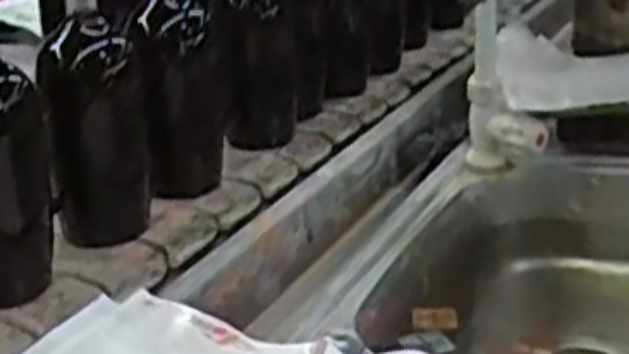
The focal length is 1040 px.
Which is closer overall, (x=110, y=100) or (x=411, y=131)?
(x=110, y=100)

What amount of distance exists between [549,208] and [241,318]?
1.293ft

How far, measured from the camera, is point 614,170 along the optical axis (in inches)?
41.52

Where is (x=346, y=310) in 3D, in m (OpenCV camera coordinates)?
(0.024, 0.101, 0.793)

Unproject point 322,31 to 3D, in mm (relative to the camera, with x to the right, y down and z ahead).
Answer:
(9, -173, 1230)

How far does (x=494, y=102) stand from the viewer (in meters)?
1.065

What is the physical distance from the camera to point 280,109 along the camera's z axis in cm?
111.6

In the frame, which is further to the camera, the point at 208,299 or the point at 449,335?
the point at 449,335

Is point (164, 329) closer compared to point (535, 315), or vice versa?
point (164, 329)

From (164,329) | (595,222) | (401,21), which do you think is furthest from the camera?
(401,21)

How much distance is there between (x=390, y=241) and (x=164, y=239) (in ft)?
0.658

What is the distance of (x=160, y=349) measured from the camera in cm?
69.6

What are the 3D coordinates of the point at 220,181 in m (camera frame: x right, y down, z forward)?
(-0.091, 0.004, 1.024)

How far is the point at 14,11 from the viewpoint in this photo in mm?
1626

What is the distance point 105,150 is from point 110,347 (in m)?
0.231

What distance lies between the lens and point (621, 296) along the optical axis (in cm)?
103.6

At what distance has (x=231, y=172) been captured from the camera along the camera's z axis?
104.7 cm

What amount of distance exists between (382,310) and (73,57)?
0.327m

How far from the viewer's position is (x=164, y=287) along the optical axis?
79.1 centimetres

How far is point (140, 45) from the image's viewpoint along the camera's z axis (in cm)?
91.4

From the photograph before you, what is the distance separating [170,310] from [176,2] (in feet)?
1.114

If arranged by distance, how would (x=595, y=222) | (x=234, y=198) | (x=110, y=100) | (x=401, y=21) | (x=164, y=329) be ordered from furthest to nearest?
(x=401, y=21) > (x=595, y=222) > (x=234, y=198) > (x=110, y=100) > (x=164, y=329)

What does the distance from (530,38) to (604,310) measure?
1.175ft
